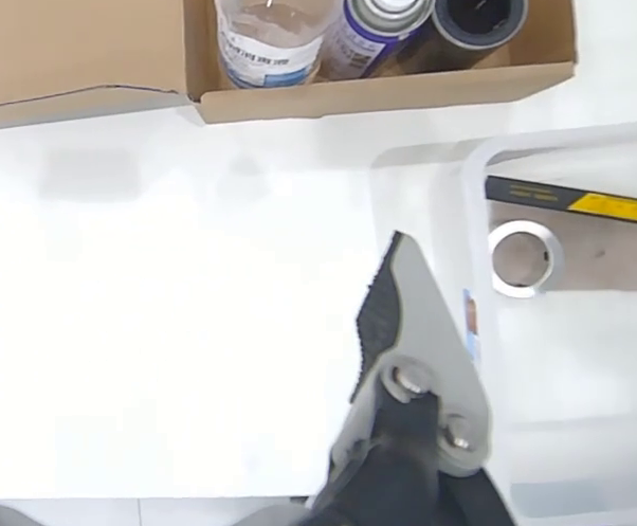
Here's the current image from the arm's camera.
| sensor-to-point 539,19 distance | 34.3 centimetres. |
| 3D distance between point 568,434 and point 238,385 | 22.1 centimetres. |
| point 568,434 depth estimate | 40.2 centimetres. |
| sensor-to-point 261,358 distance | 37.3 centimetres. |
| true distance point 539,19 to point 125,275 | 31.5 centimetres. |
